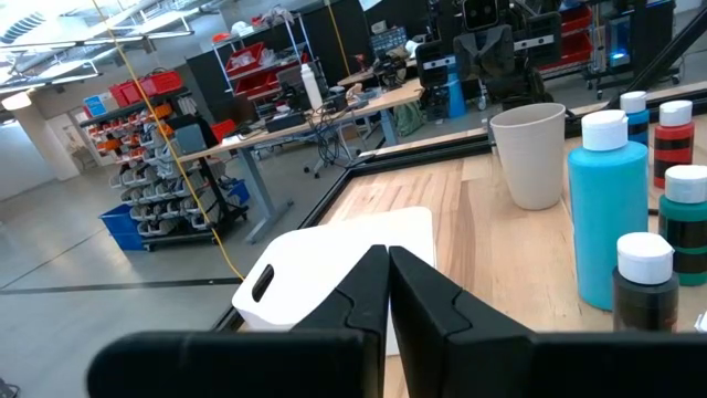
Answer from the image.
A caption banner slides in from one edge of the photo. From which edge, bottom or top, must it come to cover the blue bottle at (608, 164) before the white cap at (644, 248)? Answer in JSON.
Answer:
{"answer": "top"}
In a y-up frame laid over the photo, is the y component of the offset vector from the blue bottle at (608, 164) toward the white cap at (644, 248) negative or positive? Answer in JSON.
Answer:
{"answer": "negative"}
